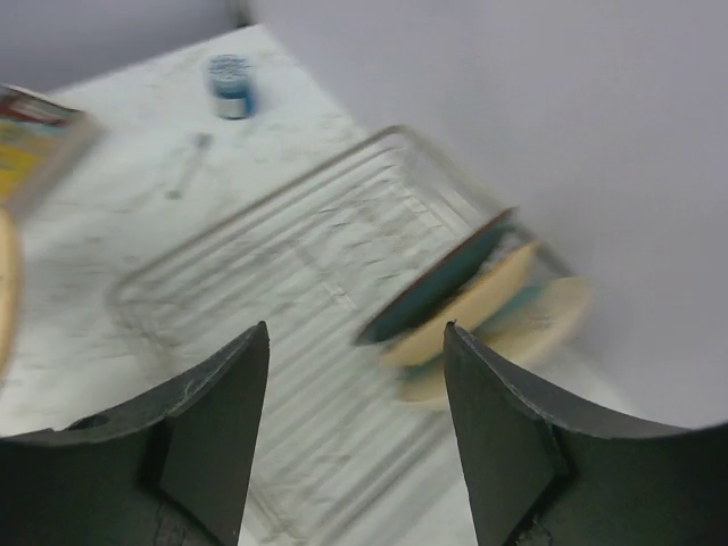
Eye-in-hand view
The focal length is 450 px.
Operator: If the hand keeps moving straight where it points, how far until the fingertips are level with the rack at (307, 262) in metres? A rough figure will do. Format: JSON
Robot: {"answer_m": 0.31}
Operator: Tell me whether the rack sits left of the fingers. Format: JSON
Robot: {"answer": true}
